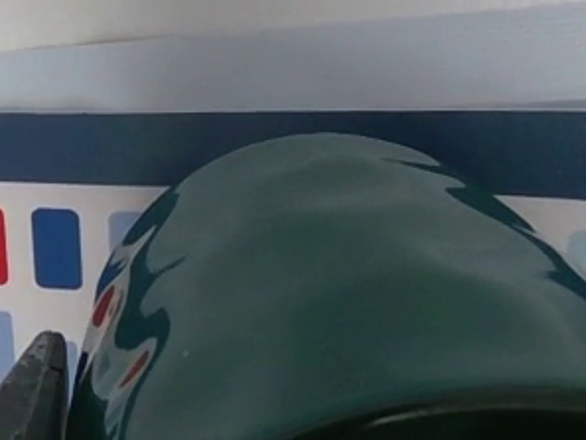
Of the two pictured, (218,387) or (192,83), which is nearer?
(218,387)

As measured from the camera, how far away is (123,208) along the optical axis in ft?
0.609

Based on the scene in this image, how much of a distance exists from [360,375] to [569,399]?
0.022 meters

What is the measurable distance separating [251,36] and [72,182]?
50 millimetres

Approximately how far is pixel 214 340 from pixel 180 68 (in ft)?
0.298

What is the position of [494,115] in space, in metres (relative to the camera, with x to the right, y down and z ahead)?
(0.037, -0.020, 0.175)

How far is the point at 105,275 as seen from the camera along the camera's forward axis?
0.183 metres

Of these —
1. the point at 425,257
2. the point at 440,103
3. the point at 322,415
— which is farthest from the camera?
the point at 440,103

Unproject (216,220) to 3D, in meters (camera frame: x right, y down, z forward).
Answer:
(-0.013, 0.000, 0.137)

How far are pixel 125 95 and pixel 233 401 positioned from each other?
106 millimetres

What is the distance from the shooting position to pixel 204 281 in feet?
0.386

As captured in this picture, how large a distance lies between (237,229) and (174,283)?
0.044ft

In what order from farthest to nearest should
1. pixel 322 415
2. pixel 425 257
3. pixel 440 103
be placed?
pixel 440 103, pixel 425 257, pixel 322 415

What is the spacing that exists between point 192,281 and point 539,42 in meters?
0.089

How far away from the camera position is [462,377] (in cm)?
9.0

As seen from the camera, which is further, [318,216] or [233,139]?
[233,139]

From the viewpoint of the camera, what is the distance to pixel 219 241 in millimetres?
128

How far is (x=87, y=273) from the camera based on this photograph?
19.0 cm

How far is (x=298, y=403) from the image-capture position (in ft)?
0.285

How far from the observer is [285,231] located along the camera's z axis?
122 mm

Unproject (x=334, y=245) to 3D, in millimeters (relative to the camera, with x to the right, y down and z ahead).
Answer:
(5, 3, 115)

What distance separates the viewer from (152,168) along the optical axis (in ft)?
0.600

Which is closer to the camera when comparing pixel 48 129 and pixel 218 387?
pixel 218 387
